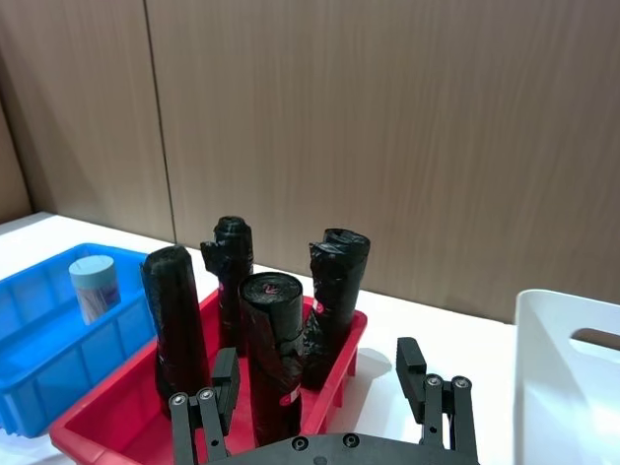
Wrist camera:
[INFO] the spot at pixel (x=425, y=404) vs the spot at pixel (x=176, y=228) farther: the spot at pixel (x=176, y=228)
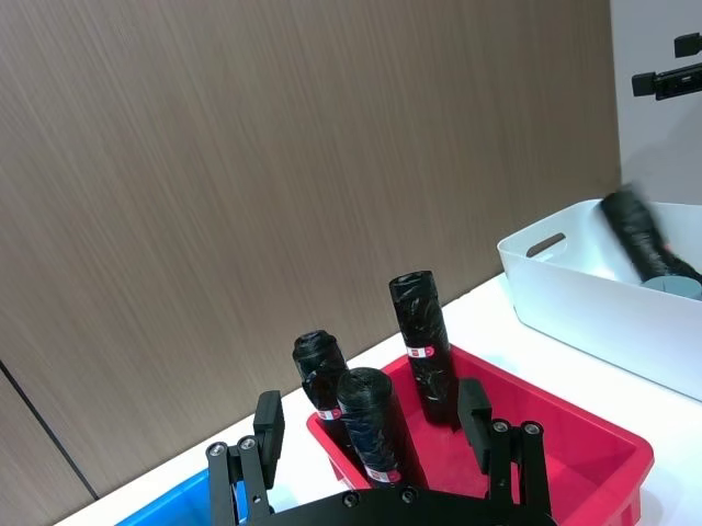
[INFO] the spot at pixel (x=553, y=374) vs the spot at pixel (x=554, y=443) farther: the spot at pixel (x=553, y=374)
